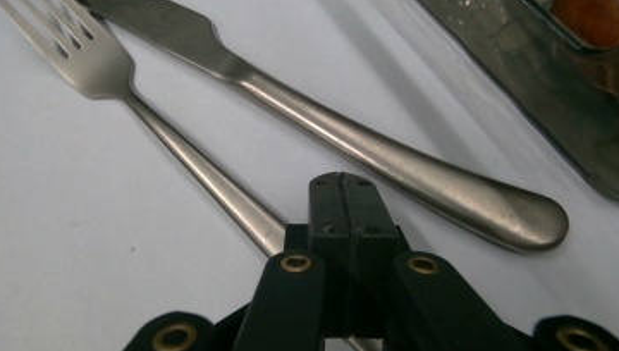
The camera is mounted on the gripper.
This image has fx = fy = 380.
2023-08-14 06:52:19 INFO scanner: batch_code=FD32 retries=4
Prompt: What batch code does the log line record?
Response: FD32

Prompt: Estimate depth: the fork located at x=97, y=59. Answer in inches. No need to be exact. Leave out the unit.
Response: 5

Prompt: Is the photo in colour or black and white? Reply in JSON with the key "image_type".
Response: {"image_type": "colour"}

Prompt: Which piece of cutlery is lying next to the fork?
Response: A knife is lying next to the fork.

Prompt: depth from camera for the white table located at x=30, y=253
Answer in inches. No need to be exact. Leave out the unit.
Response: 5

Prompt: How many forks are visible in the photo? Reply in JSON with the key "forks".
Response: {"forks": 1}

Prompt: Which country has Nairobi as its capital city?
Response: Nairobi is the capital city of Kenya.

